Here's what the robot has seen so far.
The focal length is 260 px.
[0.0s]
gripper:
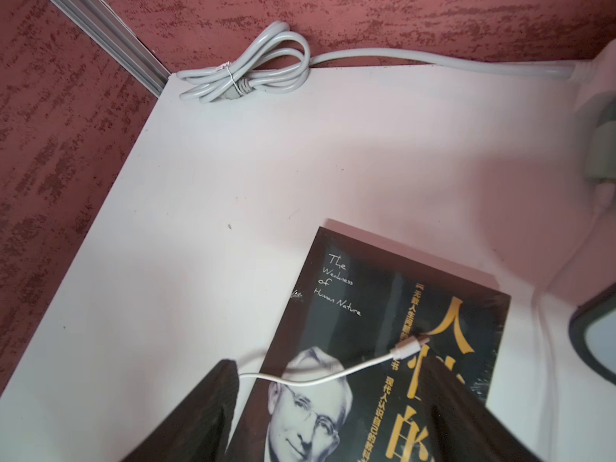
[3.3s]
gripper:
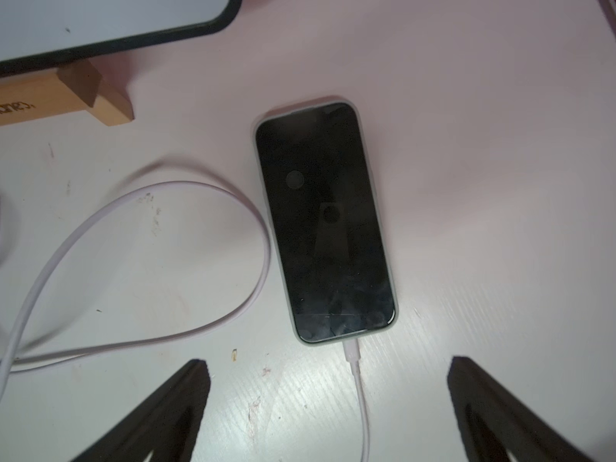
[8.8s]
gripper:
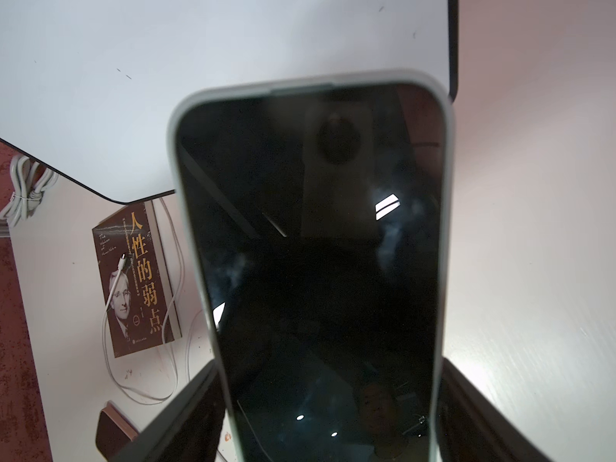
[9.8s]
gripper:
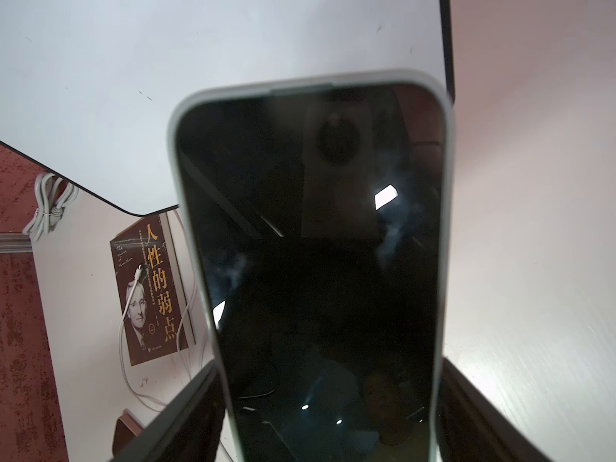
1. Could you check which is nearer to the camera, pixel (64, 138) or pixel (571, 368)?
Pixel (571, 368).
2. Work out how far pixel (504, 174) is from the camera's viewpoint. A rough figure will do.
Approx. 23 cm.
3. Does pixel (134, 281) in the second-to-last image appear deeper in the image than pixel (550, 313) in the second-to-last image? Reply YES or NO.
YES.
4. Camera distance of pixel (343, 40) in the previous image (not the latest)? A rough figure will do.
Approx. 16 cm.
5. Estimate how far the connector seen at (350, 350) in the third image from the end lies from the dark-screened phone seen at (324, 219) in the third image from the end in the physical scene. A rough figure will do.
Approx. 9 cm.
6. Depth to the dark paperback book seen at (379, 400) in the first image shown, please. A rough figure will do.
Approx. 17 cm.
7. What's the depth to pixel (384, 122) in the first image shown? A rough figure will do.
Approx. 25 cm.
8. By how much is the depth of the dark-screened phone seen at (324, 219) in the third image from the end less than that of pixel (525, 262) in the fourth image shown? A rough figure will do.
4 cm.
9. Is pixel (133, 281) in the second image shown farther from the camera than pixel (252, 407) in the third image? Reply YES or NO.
YES.
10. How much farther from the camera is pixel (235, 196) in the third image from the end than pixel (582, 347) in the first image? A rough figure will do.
8 cm.
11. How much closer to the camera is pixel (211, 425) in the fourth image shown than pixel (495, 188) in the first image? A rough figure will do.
11 cm.
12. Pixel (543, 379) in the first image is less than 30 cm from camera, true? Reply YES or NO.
YES.
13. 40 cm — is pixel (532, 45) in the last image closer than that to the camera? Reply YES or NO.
YES.
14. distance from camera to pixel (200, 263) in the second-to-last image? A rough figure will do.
Approx. 8 cm.
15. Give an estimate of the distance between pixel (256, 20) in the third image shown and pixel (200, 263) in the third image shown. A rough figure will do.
Approx. 15 cm.
